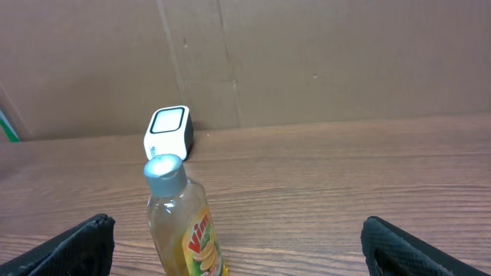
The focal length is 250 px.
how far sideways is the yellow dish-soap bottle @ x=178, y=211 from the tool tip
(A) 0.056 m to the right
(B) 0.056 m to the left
B
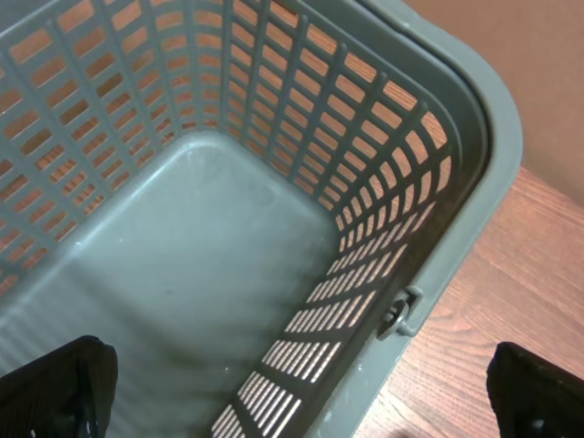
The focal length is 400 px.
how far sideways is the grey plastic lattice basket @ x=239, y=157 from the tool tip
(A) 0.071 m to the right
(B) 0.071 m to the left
B
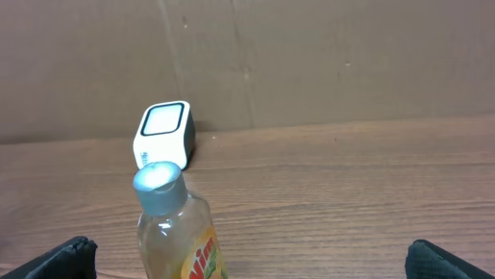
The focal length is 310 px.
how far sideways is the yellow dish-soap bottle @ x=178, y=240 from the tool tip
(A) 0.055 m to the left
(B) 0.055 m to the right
A
